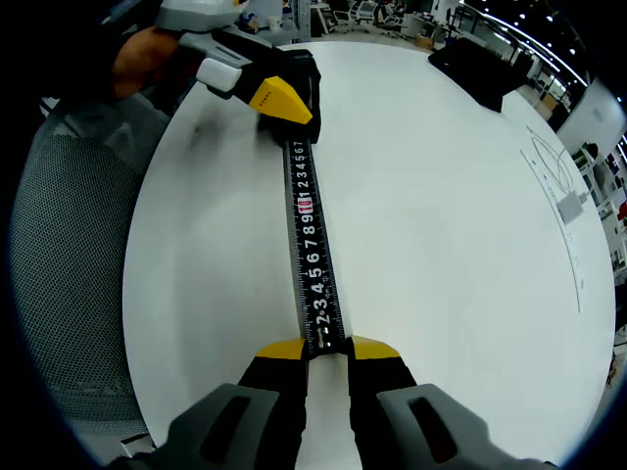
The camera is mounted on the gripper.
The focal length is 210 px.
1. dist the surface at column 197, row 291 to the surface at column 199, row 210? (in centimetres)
7.3 centimetres.
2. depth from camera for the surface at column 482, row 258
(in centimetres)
14.6 centimetres.
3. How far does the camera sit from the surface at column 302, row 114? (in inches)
5.5 inches.
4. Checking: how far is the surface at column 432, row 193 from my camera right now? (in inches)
6.6 inches.
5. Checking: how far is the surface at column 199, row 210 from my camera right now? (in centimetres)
16.3 centimetres.
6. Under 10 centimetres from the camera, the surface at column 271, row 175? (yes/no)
No.
